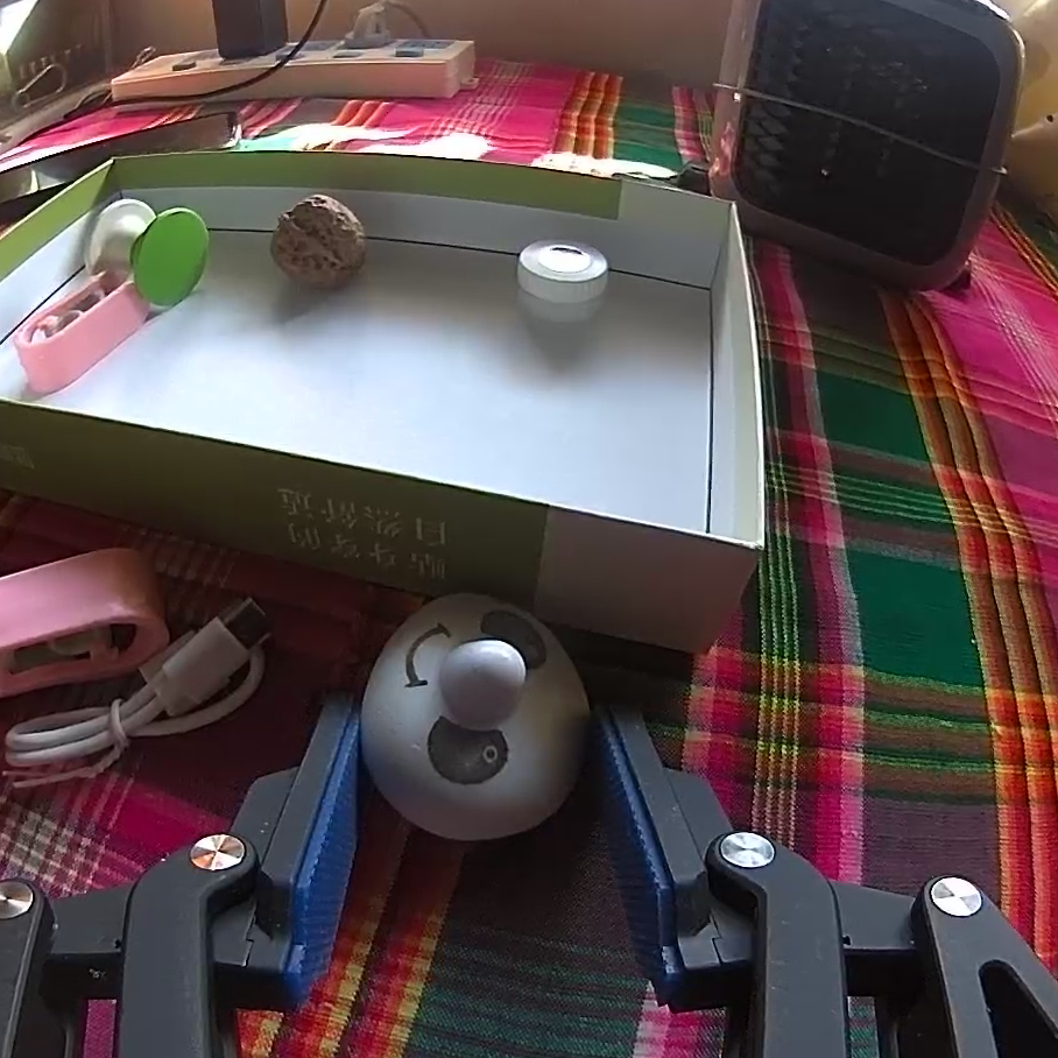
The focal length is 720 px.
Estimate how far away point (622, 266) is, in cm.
23.1
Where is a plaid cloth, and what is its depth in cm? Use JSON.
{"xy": [1011, 649], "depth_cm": 14.2}
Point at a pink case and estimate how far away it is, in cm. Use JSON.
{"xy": [34, 628], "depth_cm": 11.7}
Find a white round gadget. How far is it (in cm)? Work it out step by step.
Position in the image: (474, 707)
Edges: (367, 684), (581, 755)
Span in pixels = √((581 − 367)² + (755 − 684)²) = 225 px
Physical span ≈ 3.7 cm
Depth = focal length × physical span / span in pixels = 720 × 3.7 / 225 = 11.8 cm
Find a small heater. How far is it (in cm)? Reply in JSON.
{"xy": [869, 82], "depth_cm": 19.2}
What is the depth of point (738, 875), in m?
0.072
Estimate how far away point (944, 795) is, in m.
0.120
